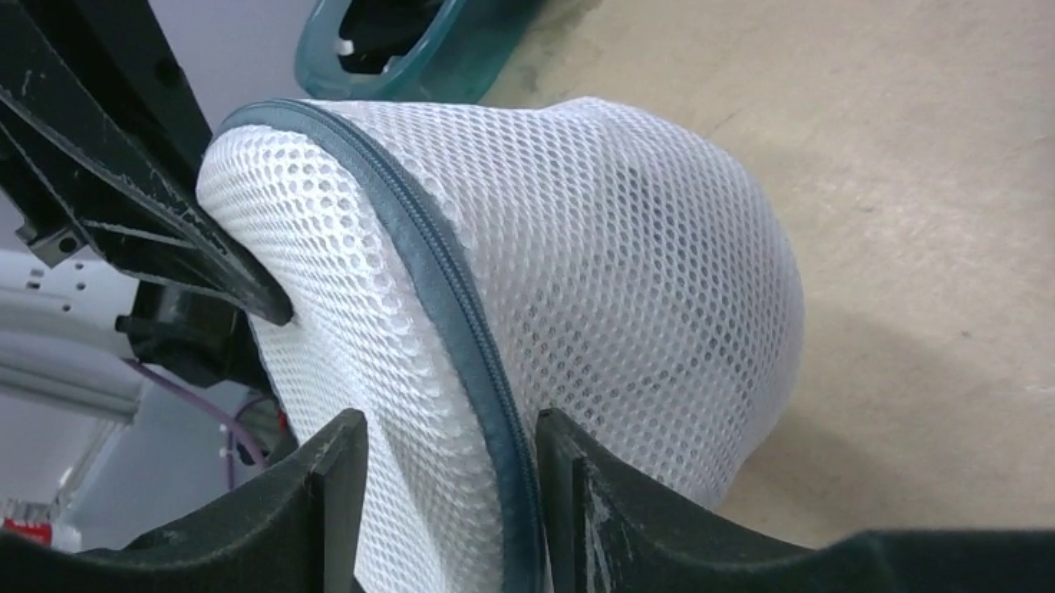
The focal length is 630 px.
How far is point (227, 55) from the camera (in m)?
0.663
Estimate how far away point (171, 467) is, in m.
0.680
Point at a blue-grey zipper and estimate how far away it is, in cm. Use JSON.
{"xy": [266, 114], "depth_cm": 14.9}
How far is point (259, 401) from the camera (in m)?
0.597
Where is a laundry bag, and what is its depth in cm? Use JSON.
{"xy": [528, 259], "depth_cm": 13.7}
